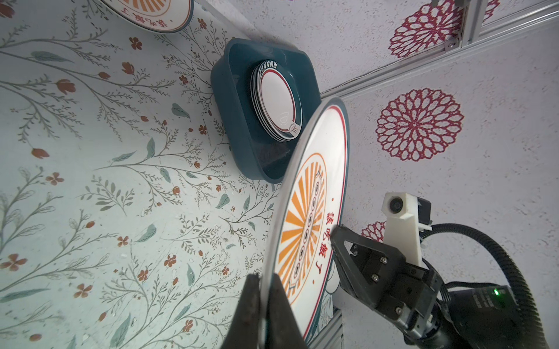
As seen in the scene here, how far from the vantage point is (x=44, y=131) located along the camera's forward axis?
0.201 metres

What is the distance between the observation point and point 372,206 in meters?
0.661

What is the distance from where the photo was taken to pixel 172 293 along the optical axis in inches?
10.98

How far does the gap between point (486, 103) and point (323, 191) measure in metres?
0.659

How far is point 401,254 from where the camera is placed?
220mm

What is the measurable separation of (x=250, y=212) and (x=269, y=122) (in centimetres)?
18.6

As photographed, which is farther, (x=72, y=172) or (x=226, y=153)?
(x=226, y=153)

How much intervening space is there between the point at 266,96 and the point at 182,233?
0.331 metres

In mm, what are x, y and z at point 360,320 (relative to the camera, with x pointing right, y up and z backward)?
(329, -464, -655)

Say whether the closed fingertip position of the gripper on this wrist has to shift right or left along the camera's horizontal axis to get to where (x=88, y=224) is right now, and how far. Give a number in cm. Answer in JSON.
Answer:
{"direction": "left", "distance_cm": 19.5}

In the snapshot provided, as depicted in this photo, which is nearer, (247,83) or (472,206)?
(247,83)

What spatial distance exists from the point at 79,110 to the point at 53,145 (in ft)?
0.149

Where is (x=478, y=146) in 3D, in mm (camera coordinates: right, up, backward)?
(565, 66, -510)

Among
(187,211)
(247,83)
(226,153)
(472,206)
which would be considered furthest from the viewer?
(472,206)

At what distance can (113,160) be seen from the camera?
9.56 inches

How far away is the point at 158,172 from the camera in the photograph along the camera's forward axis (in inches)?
11.11

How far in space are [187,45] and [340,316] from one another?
0.868m

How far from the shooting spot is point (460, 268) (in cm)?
51.1

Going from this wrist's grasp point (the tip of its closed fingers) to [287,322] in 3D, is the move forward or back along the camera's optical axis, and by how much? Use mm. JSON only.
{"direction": "back", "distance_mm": 32}

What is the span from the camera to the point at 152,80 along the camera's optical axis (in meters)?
0.289

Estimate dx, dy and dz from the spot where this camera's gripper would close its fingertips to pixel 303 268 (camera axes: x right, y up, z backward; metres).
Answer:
(0.033, -0.021, -0.062)

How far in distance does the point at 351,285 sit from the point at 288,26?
1.766ft

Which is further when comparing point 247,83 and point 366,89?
point 366,89

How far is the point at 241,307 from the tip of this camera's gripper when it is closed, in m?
0.026

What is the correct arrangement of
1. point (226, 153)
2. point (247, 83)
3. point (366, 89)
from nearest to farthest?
point (226, 153), point (247, 83), point (366, 89)

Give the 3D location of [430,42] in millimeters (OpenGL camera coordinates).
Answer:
(473, 344, -548)

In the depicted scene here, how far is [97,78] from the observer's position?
239 millimetres
